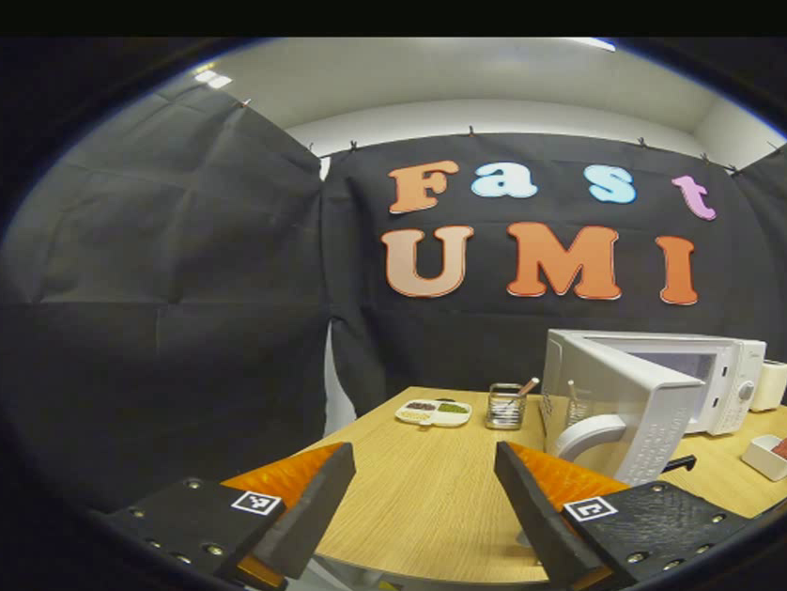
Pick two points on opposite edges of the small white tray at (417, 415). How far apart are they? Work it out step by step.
True size ≈ 16.9 cm
Edges: (396, 411), (471, 414)
Size in pixels = √((471 - 396)² + (414 - 411)²) = 75 px
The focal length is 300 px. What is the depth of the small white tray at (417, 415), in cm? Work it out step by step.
Distance = focal length · true size / size in pixels = 300 · 16.9 / 75 = 67.6 cm
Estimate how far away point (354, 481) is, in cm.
36.2
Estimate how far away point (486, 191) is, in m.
0.984
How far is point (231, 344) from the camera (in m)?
0.738
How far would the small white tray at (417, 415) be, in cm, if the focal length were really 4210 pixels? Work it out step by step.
Distance = focal length · true size / size in pixels = 4210 · 16.9 / 75 = 948.7 cm
